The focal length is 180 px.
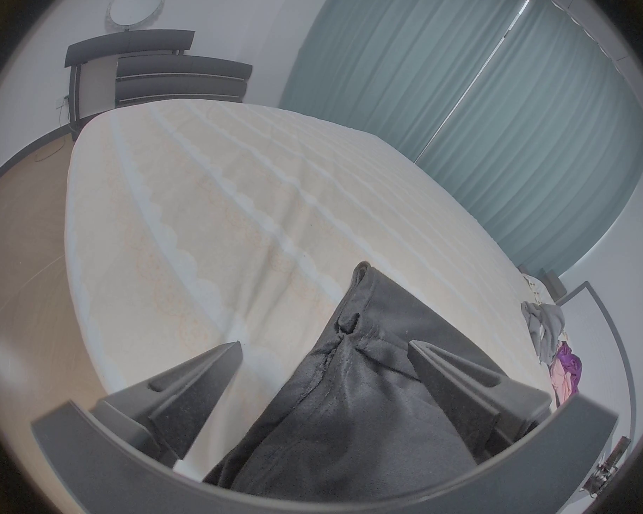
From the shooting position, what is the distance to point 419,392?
0.360ft

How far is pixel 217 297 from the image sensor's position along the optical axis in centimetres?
10.5

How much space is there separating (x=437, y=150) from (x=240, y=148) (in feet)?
5.118

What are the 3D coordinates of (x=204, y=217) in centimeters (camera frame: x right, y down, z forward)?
(-9.8, -3.3, 13.5)

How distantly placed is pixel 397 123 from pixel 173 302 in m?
1.777

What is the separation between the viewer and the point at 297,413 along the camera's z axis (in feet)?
0.245

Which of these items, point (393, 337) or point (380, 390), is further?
point (393, 337)

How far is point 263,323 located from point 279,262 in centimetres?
5.1

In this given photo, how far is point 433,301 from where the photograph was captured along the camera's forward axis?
19.8cm

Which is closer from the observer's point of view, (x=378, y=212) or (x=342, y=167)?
(x=378, y=212)

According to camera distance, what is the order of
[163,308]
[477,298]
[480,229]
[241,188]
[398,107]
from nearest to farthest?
[163,308] → [241,188] → [477,298] → [480,229] → [398,107]

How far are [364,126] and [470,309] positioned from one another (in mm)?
1734

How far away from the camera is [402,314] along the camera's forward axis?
0.156 meters

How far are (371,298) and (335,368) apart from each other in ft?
0.227

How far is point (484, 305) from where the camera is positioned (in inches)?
10.32

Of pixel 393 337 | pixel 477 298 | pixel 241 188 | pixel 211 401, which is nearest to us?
pixel 211 401

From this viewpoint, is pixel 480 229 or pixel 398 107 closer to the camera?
pixel 480 229

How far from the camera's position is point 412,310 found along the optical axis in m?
0.166

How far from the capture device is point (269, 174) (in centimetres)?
21.1

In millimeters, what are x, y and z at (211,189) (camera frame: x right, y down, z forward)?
(-107, -66, 156)

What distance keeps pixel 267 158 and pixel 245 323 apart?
225mm

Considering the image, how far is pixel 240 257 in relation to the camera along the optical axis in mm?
129

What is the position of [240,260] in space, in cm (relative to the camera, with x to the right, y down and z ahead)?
(-6.0, 0.2, 12.8)
